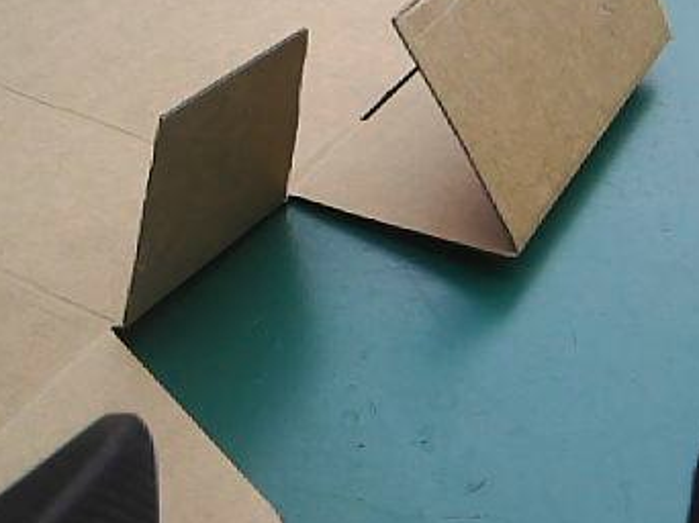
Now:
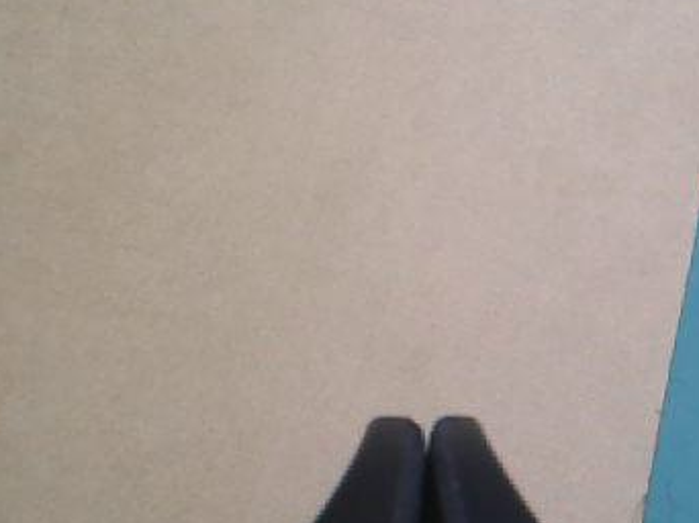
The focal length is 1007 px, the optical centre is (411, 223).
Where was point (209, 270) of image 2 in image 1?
hidden
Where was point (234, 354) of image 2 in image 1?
out of view
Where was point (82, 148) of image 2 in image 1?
out of view
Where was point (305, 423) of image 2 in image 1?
out of view
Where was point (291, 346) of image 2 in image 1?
out of view
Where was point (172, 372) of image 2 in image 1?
out of view
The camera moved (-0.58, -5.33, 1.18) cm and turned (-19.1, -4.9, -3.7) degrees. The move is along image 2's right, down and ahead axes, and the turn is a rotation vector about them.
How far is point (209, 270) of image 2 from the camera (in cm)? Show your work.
Match in image 1: hidden, so can't triangulate
Depth by eye ≈ 30.9 cm
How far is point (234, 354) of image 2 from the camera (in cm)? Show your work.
Match in image 1: out of view, so can't triangulate
Depth by eye ≈ 29.6 cm
